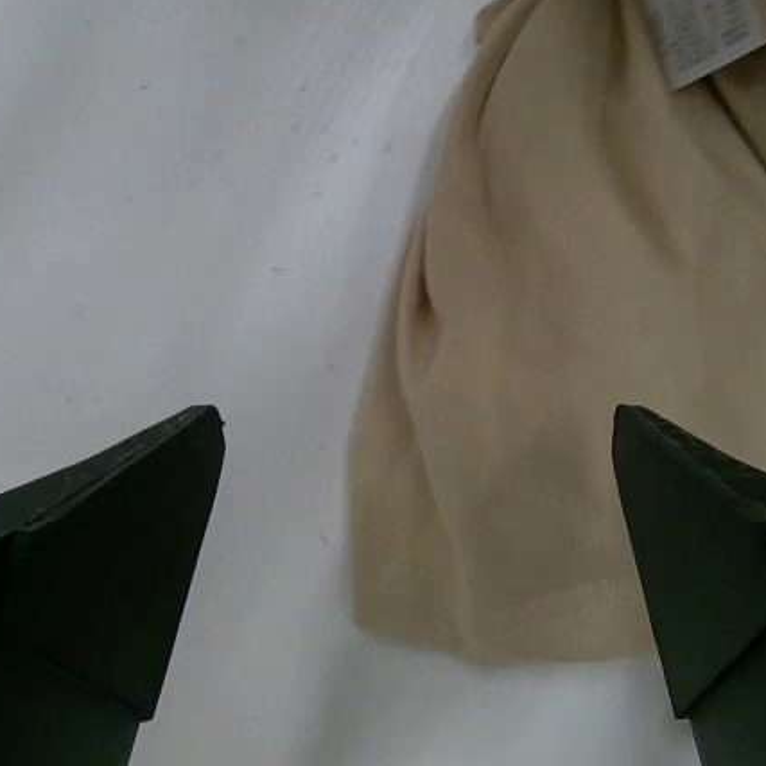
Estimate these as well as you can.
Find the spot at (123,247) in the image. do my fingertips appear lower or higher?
Lower.
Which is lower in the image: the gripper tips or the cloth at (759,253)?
The gripper tips.
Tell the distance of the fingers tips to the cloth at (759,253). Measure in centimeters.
10.6 cm.
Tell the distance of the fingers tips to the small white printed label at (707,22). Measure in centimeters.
12.7 cm.
